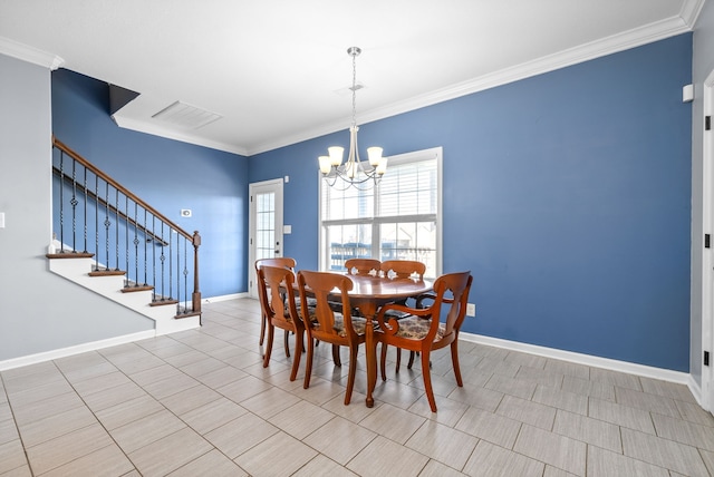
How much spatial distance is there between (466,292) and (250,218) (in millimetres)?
4719

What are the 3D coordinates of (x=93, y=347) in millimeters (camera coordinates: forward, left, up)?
(3213, 2627, -1083)

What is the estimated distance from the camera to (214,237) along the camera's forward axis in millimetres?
5629

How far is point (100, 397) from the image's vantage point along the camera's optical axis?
227 cm

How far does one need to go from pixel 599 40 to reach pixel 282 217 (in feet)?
14.6

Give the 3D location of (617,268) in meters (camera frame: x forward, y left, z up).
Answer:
(2.69, -2.17, -0.25)

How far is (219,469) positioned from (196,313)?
9.27ft

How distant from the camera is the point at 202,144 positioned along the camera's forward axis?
5.41 metres

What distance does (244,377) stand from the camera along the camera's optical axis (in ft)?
8.55

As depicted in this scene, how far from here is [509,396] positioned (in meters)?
2.28

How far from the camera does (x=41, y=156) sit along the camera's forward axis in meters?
2.95

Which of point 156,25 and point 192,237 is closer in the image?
point 156,25

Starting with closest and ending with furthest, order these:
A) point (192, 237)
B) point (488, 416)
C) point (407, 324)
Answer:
1. point (488, 416)
2. point (407, 324)
3. point (192, 237)

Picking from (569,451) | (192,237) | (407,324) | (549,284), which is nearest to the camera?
(569,451)

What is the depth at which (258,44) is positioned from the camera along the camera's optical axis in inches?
108

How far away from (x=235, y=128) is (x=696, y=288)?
5423 millimetres

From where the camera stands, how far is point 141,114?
436 centimetres

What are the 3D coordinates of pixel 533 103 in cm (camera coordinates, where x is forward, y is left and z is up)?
(309, -169, 130)

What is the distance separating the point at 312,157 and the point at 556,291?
3648 mm

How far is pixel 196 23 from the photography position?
2.50m

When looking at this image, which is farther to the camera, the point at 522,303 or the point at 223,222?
the point at 223,222

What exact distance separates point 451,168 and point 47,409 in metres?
3.89

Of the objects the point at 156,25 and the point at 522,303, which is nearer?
the point at 156,25
